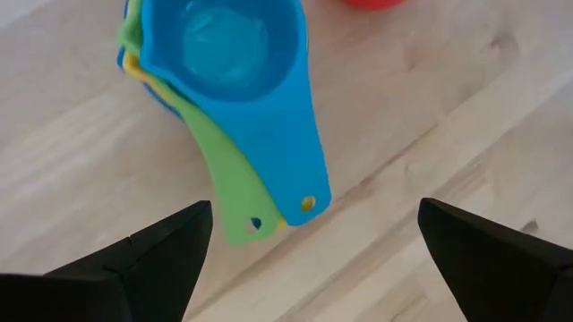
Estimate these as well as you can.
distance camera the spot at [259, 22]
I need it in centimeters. 14.0cm
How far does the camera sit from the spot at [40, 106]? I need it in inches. 5.9in
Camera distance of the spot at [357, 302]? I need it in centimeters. 22.7cm
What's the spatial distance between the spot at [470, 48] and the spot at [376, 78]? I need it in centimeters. 8.8cm
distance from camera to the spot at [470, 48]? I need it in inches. 8.8in
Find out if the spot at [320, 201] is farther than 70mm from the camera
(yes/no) Yes
